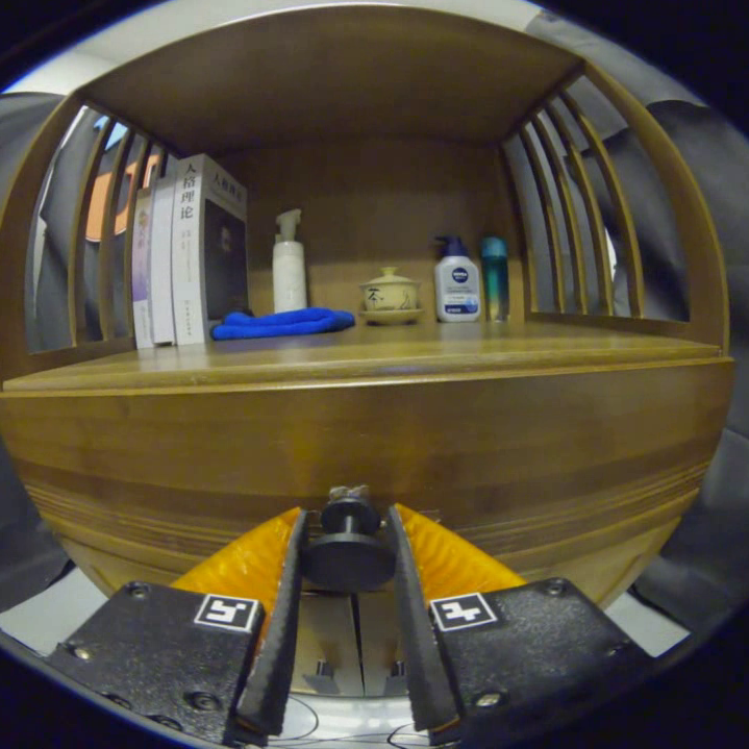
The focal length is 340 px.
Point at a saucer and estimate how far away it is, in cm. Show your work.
Location: (392, 319)
Edges: (363, 318), (420, 316)
Apparent size = sqrt((420 - 363)**2 + (318 - 316)**2) = 57 px
Real size ~ 7.0 cm
Distance from the camera = focal length * real size / apparent size = 340 * 7.0 / 57 = 41.8 cm
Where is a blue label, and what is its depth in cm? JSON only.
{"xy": [459, 277], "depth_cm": 40.6}
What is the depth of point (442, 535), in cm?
11.1
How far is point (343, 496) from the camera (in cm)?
13.4
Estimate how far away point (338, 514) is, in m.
0.126
